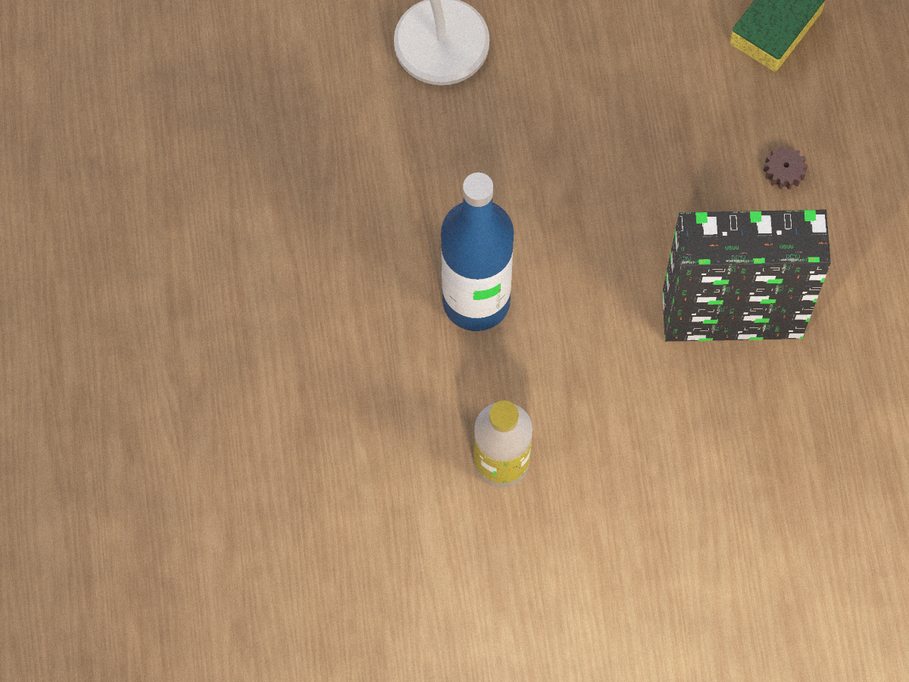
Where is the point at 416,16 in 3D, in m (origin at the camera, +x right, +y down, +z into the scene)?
(-0.044, -0.377, 2.719)

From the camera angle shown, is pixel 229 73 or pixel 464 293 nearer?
pixel 464 293

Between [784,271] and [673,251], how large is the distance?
5.16 inches

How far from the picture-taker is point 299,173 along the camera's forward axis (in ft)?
8.752

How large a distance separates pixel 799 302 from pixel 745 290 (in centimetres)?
7.2

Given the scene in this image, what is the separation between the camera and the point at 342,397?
8.433 feet

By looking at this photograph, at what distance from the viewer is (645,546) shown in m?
2.509

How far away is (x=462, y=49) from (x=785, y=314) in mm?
499

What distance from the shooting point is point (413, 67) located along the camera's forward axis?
269.6cm

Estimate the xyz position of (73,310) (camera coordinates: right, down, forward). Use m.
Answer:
(-0.424, -0.034, 2.608)

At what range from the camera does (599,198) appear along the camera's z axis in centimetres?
265.5

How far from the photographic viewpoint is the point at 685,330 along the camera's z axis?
256.2 cm

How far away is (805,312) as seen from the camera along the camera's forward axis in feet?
8.263

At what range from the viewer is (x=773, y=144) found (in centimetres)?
267.9

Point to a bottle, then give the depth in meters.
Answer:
[502, 444], 2.422 meters

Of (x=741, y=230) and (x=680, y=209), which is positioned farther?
(x=680, y=209)

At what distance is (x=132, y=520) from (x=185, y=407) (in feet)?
0.459

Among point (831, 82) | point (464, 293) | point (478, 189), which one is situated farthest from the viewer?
point (831, 82)

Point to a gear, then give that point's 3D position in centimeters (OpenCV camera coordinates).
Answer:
(785,167), at (37.5, -19.6, 265.1)
